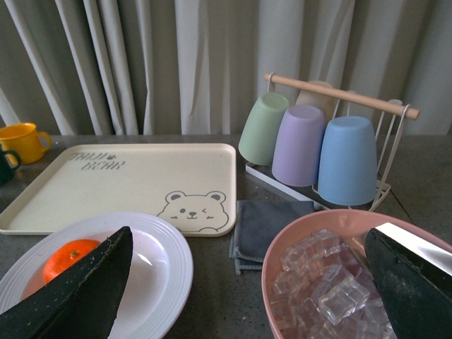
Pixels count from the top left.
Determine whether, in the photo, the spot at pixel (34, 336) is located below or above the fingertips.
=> below
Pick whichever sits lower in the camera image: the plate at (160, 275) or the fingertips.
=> the plate at (160, 275)
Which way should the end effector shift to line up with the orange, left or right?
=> left
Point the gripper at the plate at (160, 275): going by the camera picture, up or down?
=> down
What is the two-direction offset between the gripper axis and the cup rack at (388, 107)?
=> right: 0.207 m, down: 0.041 m
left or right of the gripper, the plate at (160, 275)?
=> left
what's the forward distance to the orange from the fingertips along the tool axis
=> about 0.151 m
